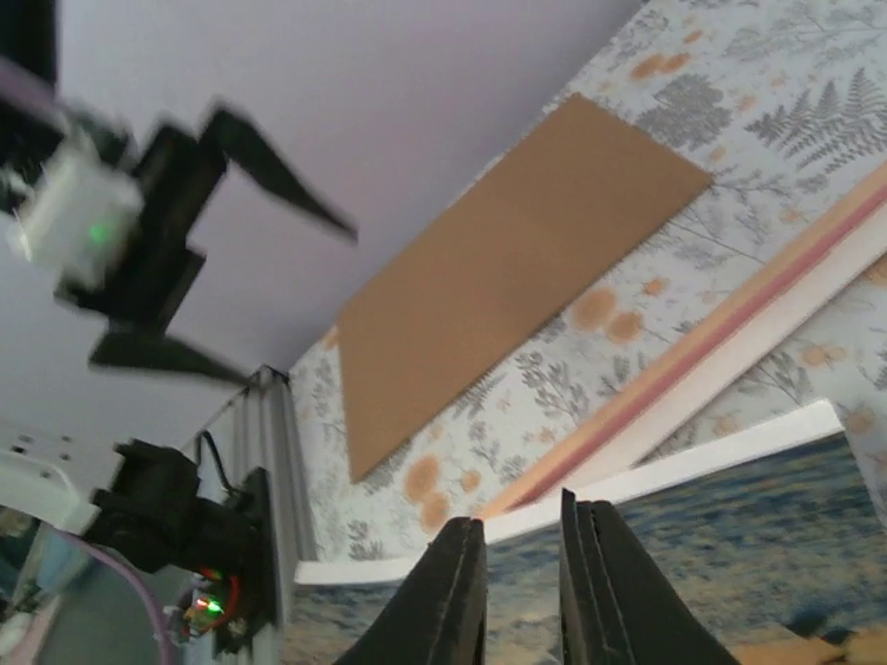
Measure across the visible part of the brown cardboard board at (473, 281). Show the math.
Actual span ≈ 40.5 cm
Endpoints: (343, 391), (646, 136)
Span in the image = √((646 − 343)² + (391 − 136)²) = 396 px
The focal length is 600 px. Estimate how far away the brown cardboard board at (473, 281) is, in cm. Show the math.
Distance = focal length × actual span / span in the image = 600 × 40.5 / 396 = 61.4 cm
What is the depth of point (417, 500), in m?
0.47
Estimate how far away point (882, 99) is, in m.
0.41
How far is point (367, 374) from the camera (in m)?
0.63
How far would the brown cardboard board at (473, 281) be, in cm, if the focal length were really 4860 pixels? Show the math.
Distance = focal length × actual span / span in the image = 4860 × 40.5 / 396 = 497.0 cm
